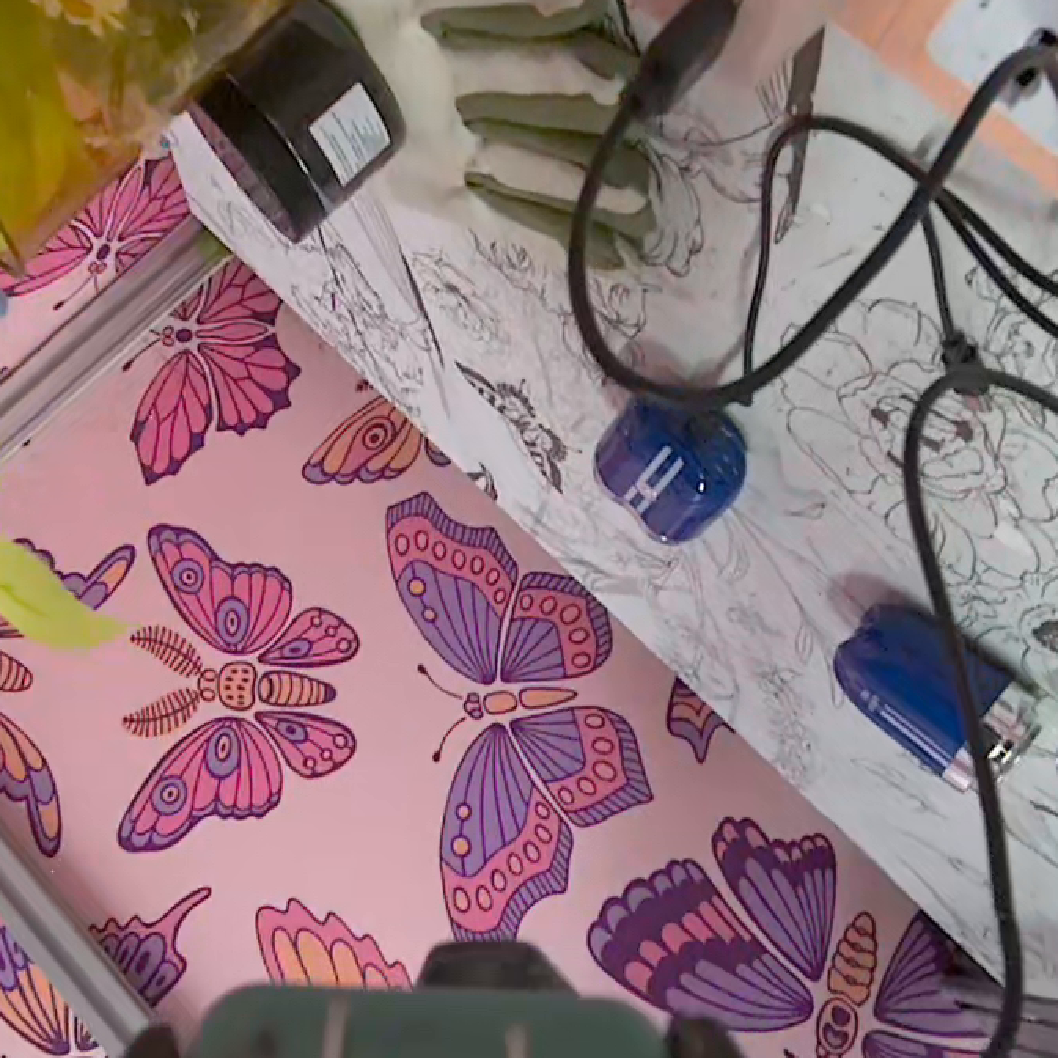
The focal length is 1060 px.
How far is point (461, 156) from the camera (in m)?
0.41
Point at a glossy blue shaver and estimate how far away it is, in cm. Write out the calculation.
Location: (668, 470)
Endpoints: (623, 410), (725, 512)
Size in the image = sqrt((725 - 623)**2 + (512 - 410)**2) = 144 px
Physical size ~ 5.5 cm
Depth = focal length * physical size / size in the image = 1060 * 5.5 / 144 = 40.5 cm
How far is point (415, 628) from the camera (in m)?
0.78
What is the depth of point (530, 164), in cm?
36.6
